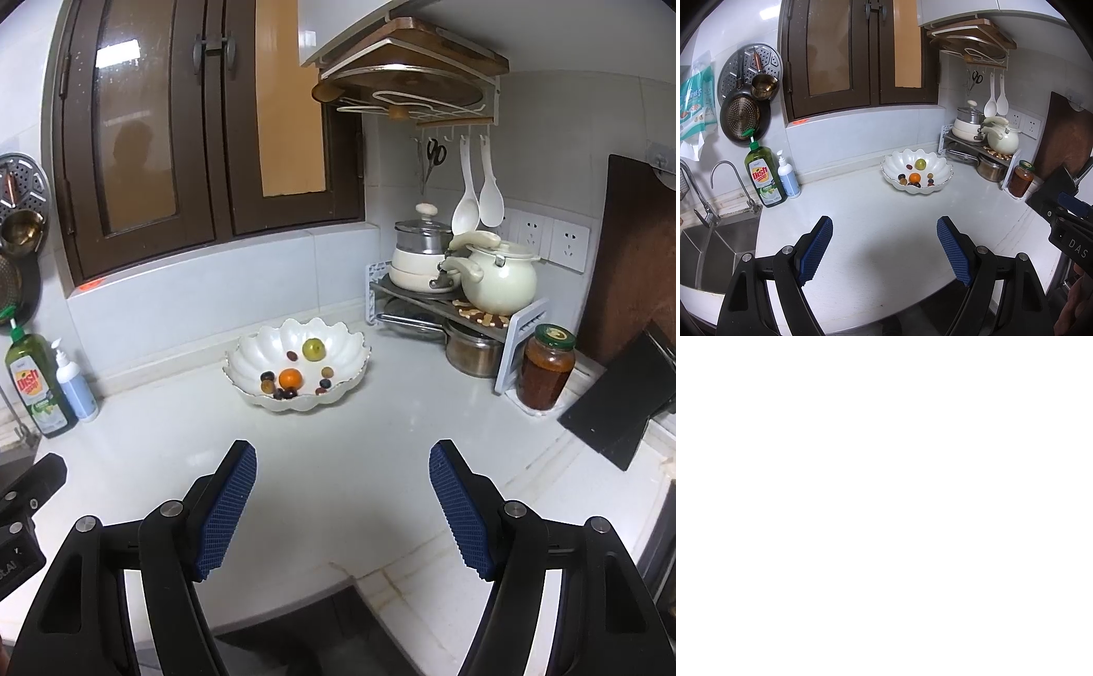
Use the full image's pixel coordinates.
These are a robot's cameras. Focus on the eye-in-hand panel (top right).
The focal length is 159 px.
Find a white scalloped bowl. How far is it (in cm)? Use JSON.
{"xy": [943, 168], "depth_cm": 63.0}
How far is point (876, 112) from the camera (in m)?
0.623
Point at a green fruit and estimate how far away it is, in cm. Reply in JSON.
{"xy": [920, 163], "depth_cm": 66.0}
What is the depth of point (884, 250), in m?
0.372
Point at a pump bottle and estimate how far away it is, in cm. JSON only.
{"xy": [788, 176], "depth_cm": 48.6}
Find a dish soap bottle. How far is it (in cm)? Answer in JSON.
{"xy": [764, 177], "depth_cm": 42.8}
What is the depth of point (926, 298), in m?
0.259
